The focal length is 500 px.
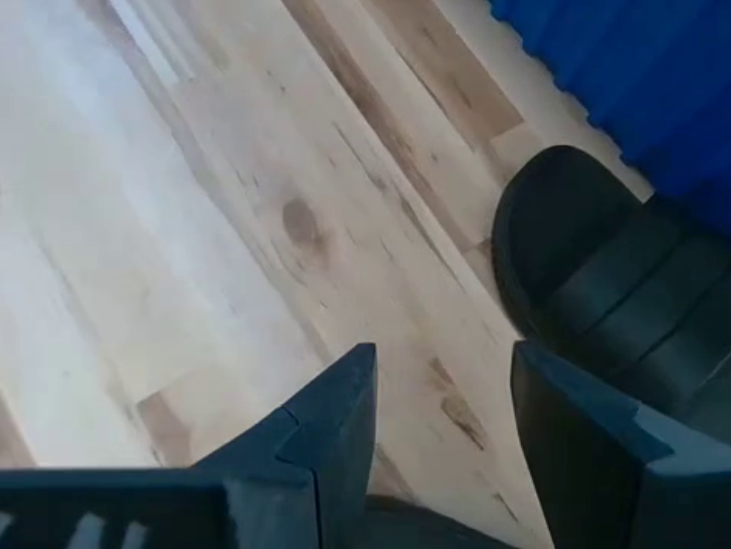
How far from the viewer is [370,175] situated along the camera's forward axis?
0.295m

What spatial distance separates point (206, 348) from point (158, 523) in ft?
0.753

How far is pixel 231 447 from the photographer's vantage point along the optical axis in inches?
2.53

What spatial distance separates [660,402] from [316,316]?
17.1cm

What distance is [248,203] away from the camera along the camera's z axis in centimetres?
28.1

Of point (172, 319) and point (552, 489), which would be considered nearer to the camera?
point (552, 489)

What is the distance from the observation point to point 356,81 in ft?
1.027

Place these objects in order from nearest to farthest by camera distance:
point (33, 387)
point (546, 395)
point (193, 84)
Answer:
point (546, 395)
point (33, 387)
point (193, 84)

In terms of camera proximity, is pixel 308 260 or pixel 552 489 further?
pixel 308 260

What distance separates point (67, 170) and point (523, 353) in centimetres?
27.1

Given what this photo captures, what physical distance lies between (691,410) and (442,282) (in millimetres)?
142

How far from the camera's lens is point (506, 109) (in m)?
0.320

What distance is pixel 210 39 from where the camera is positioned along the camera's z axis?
0.311 m

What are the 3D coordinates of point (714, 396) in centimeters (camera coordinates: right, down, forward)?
(17.8, 6.2, 24.1)

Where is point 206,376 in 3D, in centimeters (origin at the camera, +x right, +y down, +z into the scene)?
(-7.8, 5.1, 25.2)

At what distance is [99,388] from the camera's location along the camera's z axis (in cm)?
24.6

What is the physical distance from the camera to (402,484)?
9.73 inches

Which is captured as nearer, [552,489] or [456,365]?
[552,489]

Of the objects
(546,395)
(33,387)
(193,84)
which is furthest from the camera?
(193,84)

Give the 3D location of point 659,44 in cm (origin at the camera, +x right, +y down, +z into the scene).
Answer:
(15.0, -11.7, 24.4)

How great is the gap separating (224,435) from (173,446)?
0.023 metres

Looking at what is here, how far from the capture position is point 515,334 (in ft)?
0.904

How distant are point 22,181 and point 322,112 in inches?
6.49
